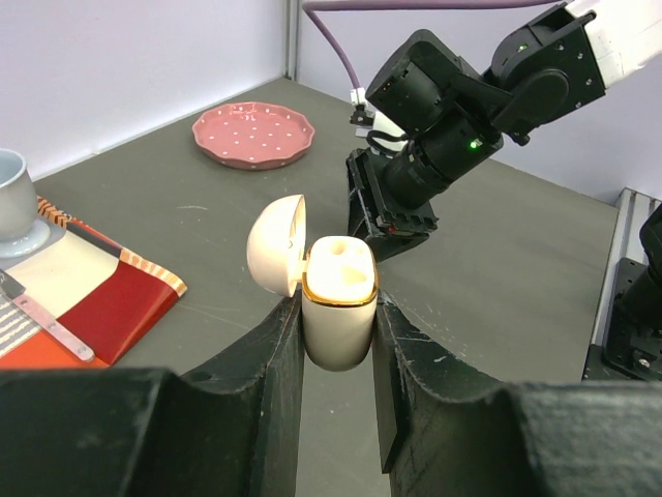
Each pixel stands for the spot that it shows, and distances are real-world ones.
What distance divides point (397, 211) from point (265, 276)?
0.30 meters

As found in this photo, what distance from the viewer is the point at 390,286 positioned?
0.48m

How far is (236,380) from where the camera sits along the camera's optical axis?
0.236ft

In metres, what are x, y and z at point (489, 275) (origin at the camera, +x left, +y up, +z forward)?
(-0.195, -0.034, 0.512)

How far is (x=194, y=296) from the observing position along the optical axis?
44.0 cm

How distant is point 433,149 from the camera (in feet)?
1.17

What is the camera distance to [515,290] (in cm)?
49.9

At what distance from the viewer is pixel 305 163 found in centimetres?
65.3

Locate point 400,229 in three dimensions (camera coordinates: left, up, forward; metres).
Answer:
(-0.063, 0.019, 0.398)

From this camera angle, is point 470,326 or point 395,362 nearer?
point 395,362

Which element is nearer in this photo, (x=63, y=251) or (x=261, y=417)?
(x=261, y=417)

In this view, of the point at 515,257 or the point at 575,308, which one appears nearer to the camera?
the point at 575,308

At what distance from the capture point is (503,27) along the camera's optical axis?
0.66 m

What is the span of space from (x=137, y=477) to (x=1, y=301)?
0.49 m

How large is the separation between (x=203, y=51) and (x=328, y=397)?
0.65m

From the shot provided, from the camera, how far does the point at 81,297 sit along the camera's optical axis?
416 millimetres

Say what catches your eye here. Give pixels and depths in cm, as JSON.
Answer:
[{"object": "white charging case", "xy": [339, 301], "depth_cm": 11.2}]

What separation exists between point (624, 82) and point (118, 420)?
0.80 m
